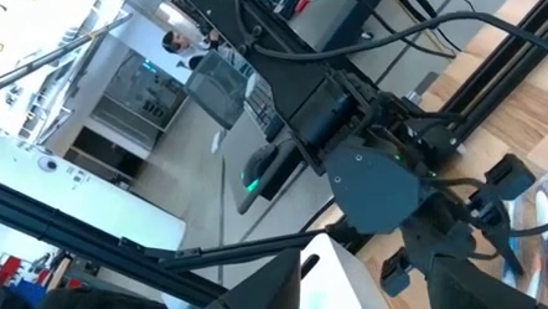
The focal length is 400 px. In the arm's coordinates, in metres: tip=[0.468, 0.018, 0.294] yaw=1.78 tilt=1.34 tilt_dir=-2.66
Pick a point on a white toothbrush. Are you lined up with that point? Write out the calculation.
White toothbrush: at (543, 204)
Spot straight below the gripper: below the image
Error right in the image ≈ -0.002 m
Error up in the image ≈ 0.248 m
Image right, in the arm's axes = (cos(yaw), sin(yaw)) = (cos(1.78), sin(1.78)) = (-0.208, 0.978)
Image up, in the arm's axes = (-sin(yaw), cos(yaw)) = (-0.978, -0.208)
Move = error right × image right + error up × image up = -0.002 × (-0.208, 0.978) + 0.248 × (-0.978, -0.208) = (-0.242, -0.054) m
Target = tip + move = (0.468, 0.018) + (-0.242, -0.054) = (0.226, -0.036) m
Length of the move = √((-0.242)² + (-0.054)²) = 0.248 m
Lined up (within 0.02 m)? 0.248 ≥ 0.02, so no
